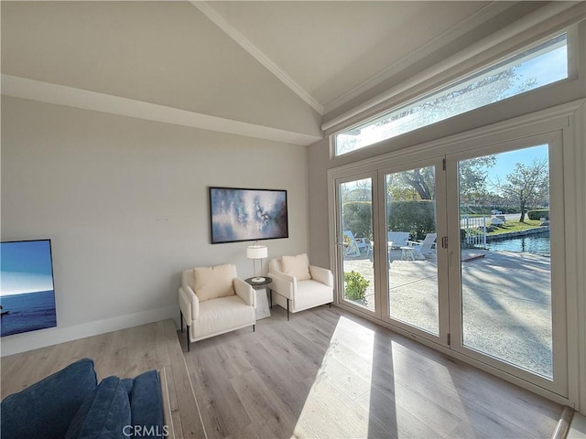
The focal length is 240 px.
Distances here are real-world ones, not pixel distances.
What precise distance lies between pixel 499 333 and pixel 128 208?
429 centimetres

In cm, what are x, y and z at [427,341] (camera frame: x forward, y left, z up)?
(274, -153, -140)

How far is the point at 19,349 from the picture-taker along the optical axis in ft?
8.36

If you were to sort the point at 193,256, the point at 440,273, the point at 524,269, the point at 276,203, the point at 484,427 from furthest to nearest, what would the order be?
the point at 276,203 > the point at 193,256 > the point at 440,273 > the point at 524,269 > the point at 484,427

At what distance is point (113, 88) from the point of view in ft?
8.25

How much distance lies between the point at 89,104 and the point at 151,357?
2.86 m

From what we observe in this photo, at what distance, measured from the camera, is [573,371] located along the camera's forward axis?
1.84m

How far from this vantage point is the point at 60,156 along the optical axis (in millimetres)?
2723

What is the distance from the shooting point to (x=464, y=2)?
7.05 feet

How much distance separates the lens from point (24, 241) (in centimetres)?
244

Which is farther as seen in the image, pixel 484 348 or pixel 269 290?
pixel 269 290

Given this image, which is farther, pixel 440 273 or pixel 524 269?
pixel 440 273

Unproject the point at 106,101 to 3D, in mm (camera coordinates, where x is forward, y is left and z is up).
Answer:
(2643, 2052, 1306)

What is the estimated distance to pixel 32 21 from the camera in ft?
7.06

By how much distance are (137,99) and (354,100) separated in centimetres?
278

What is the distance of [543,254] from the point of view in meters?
2.01

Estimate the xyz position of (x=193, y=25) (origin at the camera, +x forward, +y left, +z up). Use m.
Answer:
(2.84, 1.18, 2.30)

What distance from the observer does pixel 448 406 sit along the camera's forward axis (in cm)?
187

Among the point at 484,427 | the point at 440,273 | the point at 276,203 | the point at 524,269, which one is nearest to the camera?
the point at 484,427

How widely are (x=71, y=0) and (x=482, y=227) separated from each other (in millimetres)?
4473

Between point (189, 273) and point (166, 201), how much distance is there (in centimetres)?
102

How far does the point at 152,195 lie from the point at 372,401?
334cm
